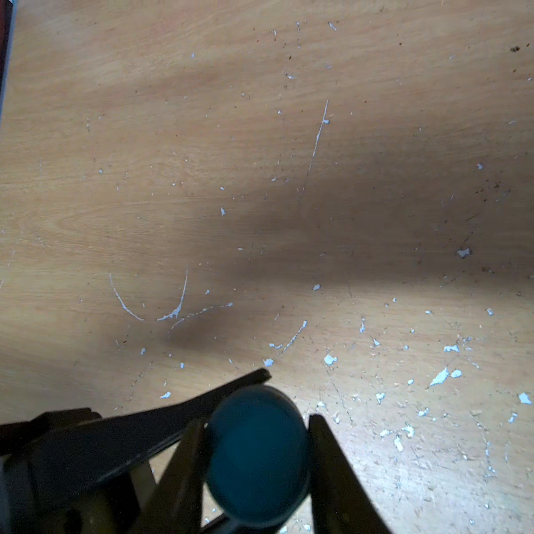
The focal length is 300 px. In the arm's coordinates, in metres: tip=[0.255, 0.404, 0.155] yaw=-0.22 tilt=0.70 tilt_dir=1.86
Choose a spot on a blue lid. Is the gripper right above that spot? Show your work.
Blue lid: pixel (256, 457)
Going straight down, the gripper lands at: (247, 435)
Offset right in the picture ≈ 0.007 m
Offset up in the picture ≈ -0.001 m
Picture right, in the arm's axes = (cos(yaw), sin(yaw)) = (cos(-0.22), sin(-0.22)) = (0.976, -0.218)
Picture up, in the arm's axes = (-sin(yaw), cos(yaw)) = (0.218, 0.976)
Move = offset right * picture right + offset up * picture up = 0.007 * (0.976, -0.218) + (-0.001) * (0.218, 0.976) = (0.007, -0.003) m
Target = tip + move = (0.255, 0.404) + (0.007, -0.003) = (0.262, 0.401) m
Distance to move = sqrt(0.007^2 + (-0.003)^2) = 0.008 m
Lined up (within 0.02 m)? 0.008 < 0.02, so yes
